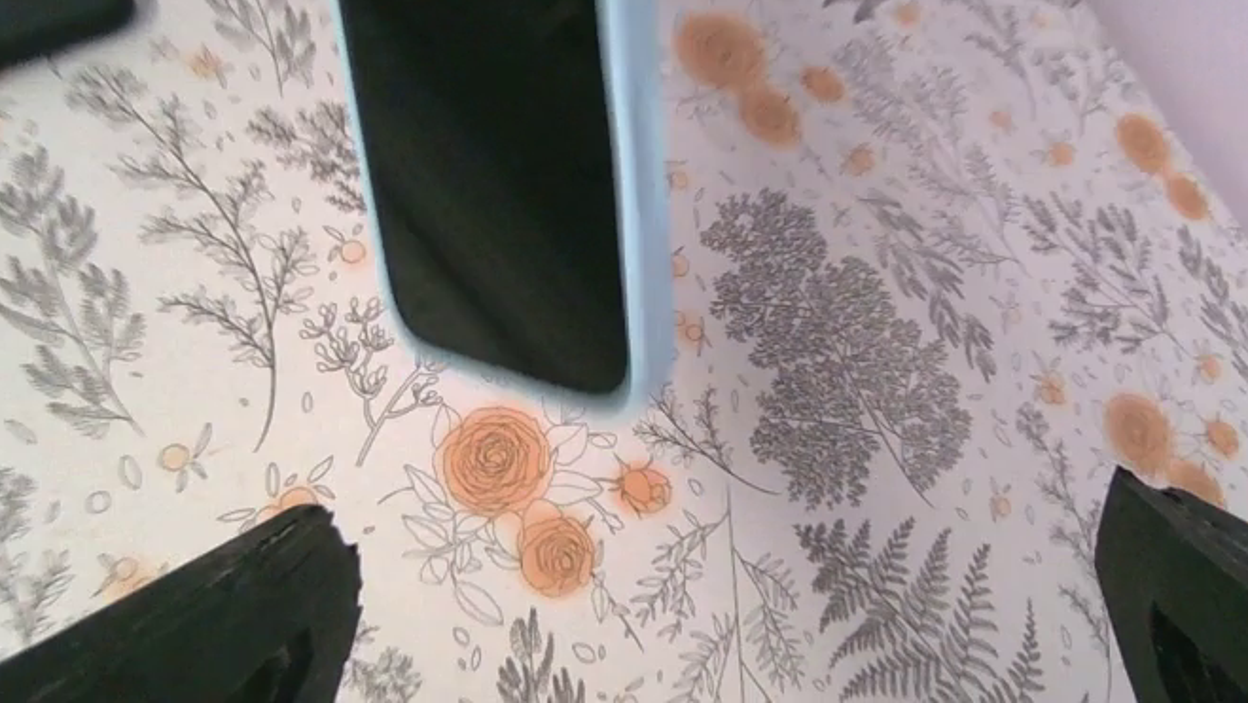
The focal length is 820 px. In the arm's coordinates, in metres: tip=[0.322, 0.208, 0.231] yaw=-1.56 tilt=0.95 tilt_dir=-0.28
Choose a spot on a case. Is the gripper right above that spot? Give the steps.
Case: at (631, 78)
Spot straight below the gripper: (515, 613)
Gap right in the image ~ -0.015 m (as if seen from straight overhead; perspective puts the point's pixel right of the landing spot)
Gap up in the image ~ 0.070 m
Image right, in the arm's axes = (cos(yaw), sin(yaw)) = (cos(-1.56), sin(-1.56)) = (0.011, -1.000)
Image up, in the arm's axes = (-sin(yaw), cos(yaw)) = (1.000, 0.011)
Move = gap right * image right + gap up * image up = -0.015 * (0.011, -1.000) + 0.070 * (1.000, 0.011) = (0.070, 0.016) m
Target = tip + move = (0.322, 0.208) + (0.070, 0.016) = (0.392, 0.224) m
Distance to move = sqrt(0.070**2 + 0.016**2) = 0.072 m
Lined up (within 0.02 m)? 0.072 >= 0.02, so no
